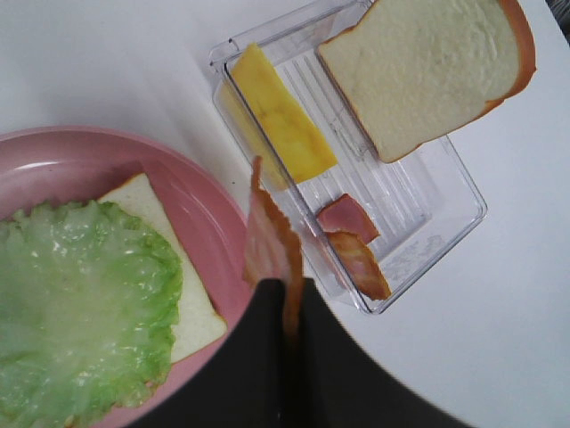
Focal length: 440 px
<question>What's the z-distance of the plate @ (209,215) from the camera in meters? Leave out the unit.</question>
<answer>0.283</answer>
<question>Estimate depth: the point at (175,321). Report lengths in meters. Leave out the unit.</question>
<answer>0.250</answer>
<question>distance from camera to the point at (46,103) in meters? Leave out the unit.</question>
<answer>0.272</answer>
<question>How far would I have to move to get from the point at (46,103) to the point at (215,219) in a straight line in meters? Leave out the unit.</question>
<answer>0.124</answer>
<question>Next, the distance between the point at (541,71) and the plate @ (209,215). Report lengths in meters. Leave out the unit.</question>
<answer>0.400</answer>
